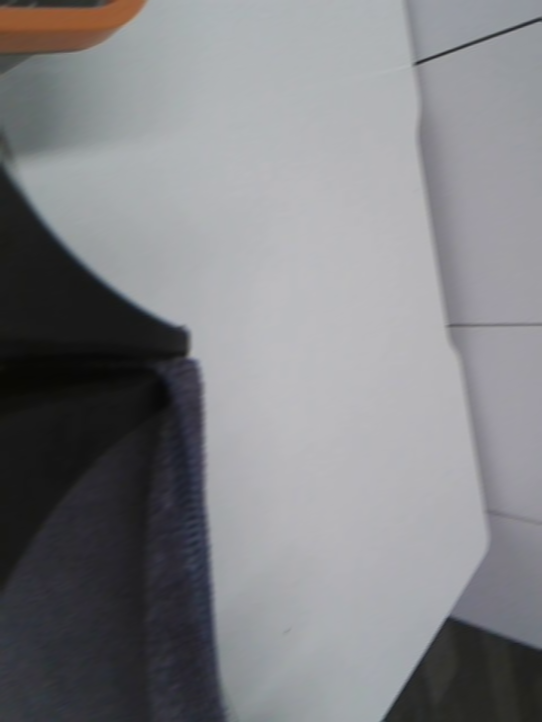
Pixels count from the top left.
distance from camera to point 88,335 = 79 mm
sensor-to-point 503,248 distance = 843 mm
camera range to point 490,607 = 1280 mm
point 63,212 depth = 433 mm
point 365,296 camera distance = 733 mm
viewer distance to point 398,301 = 793 mm
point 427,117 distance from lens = 833 mm
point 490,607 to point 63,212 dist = 1252 mm
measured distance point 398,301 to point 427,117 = 284 mm
